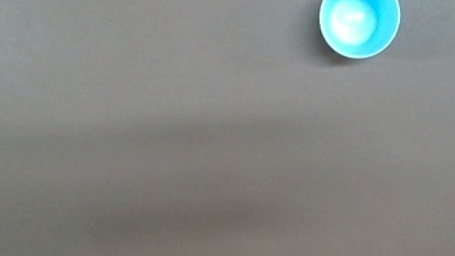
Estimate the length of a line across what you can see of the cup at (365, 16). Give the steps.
True span ≈ 7.9 cm
Edges: (320, 16), (399, 16)
Apparent span = 399 - 320 = 79 px
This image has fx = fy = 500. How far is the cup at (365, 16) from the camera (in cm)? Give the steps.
Depth = focal length × true span / apparent span = 500 × 7.9 / 79 = 50.0 cm
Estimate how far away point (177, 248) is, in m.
0.63
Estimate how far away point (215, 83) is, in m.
0.58
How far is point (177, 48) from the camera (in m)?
0.57
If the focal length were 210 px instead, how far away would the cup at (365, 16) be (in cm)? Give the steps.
Depth = focal length × true span / apparent span = 210 × 7.9 / 79 = 21.0 cm
